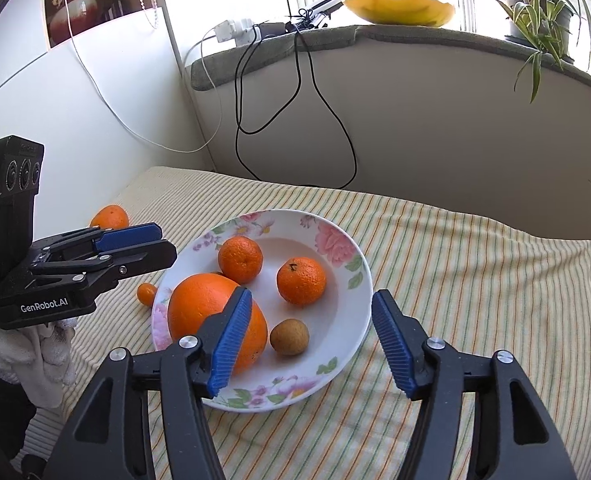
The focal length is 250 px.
> Tell me if the spot at (250,130) is farther away than the spot at (301,80). Reply YES or NO.
YES.
> For the log: distance between the spot at (250,130) and the spot at (157,115), in mm? Leave out the unit.
246
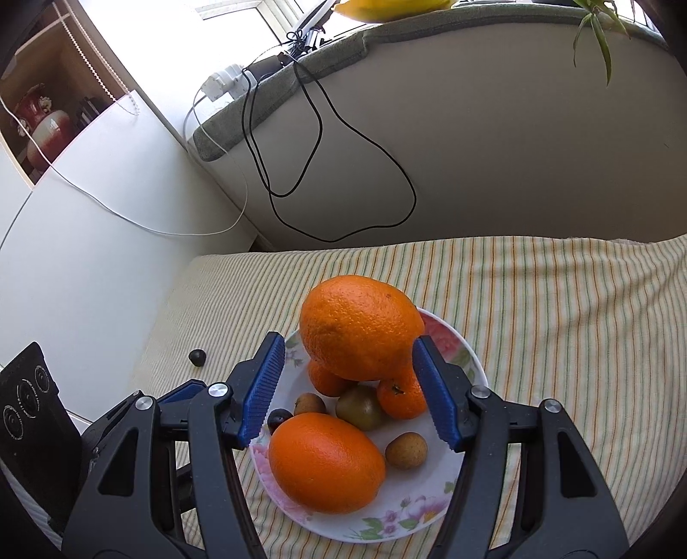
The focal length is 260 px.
> Tell me if the spot at (220,65) is farther away than the spot at (414,83). Reply YES or NO.
YES.
> For the log: distance between the spot at (343,115) and the spot at (220,65), in mm? Leave out the unit.
508
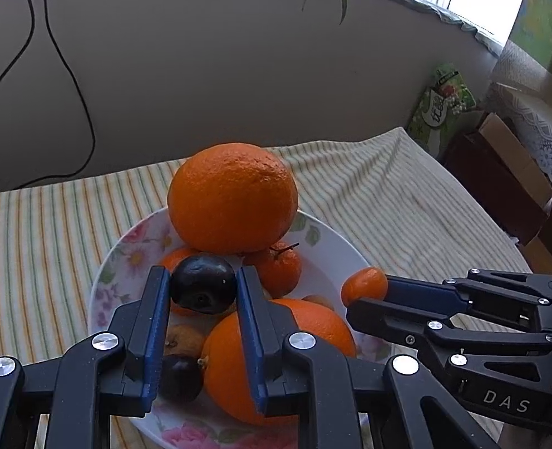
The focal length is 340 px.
> Tell me if the spot at (286,143) is farther away than the spot at (10,244). Reply YES or NO.
YES.
> For the log: distance between the spot at (249,229) and the spot at (250,112), in mm? Leave out the unit.
411
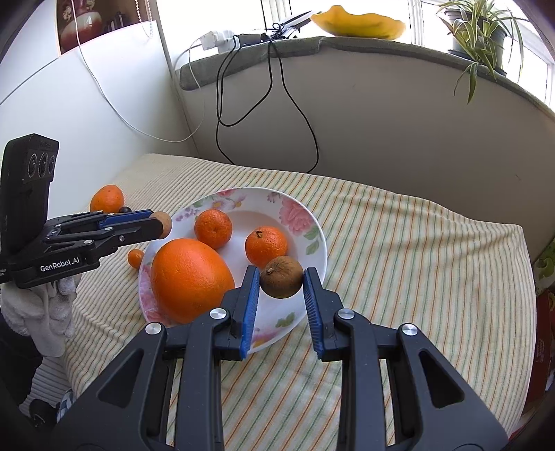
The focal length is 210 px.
> Tell me if the spot at (324,140) is farther away than the spot at (272,293). Reply YES or NO.
YES.
> For the log: distance between the spot at (404,139) and the spot at (216,84), in mm? Leave out the unit.
428
